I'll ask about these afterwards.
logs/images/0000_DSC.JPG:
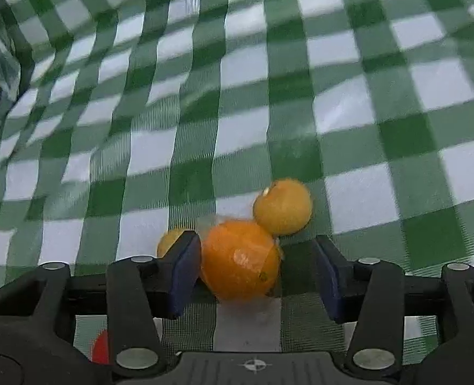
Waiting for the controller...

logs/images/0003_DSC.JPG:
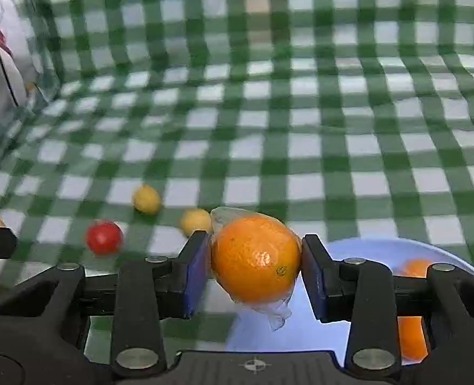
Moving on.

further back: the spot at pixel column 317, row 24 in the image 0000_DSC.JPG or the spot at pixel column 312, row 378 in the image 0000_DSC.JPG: the spot at pixel column 317, row 24 in the image 0000_DSC.JPG
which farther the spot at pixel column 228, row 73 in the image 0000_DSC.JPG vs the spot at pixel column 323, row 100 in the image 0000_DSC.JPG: the spot at pixel column 228, row 73 in the image 0000_DSC.JPG
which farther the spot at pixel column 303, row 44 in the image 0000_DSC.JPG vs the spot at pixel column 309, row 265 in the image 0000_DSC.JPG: the spot at pixel column 303, row 44 in the image 0000_DSC.JPG
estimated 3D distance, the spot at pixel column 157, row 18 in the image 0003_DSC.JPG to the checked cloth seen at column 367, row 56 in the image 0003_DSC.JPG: 31.0 cm
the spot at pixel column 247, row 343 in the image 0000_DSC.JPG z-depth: 17.8 cm
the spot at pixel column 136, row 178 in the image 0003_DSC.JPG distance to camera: 41.9 cm
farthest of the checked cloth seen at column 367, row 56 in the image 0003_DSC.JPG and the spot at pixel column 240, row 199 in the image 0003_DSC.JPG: the checked cloth seen at column 367, row 56 in the image 0003_DSC.JPG
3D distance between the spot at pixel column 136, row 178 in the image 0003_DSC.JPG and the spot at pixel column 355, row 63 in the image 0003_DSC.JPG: 32.7 cm
